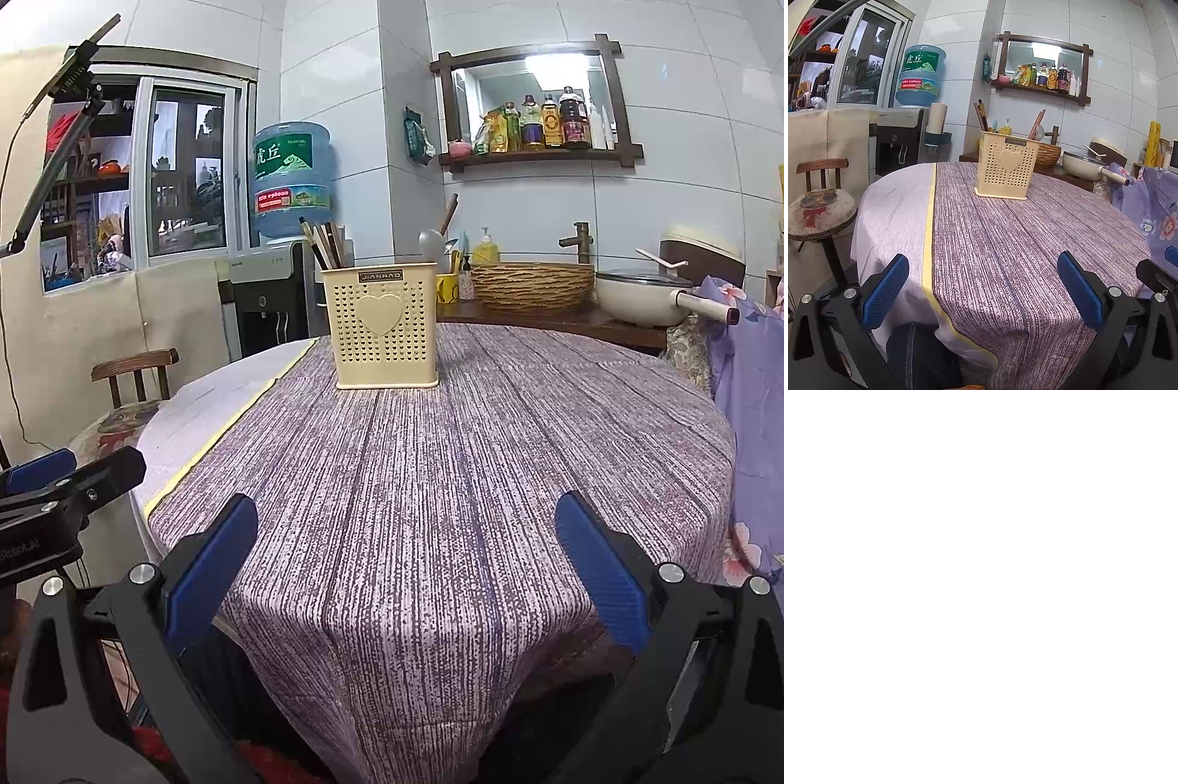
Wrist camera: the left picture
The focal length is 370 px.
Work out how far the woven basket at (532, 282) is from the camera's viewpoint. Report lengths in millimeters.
It's 884 millimeters away.
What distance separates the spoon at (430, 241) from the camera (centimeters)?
40.8 centimeters or so.
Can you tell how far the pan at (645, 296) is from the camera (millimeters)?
It's about 695 millimeters away.
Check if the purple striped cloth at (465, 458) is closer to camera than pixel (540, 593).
no
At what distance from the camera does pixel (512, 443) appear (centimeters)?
Roughly 31.4 centimeters.
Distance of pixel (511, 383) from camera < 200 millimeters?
no
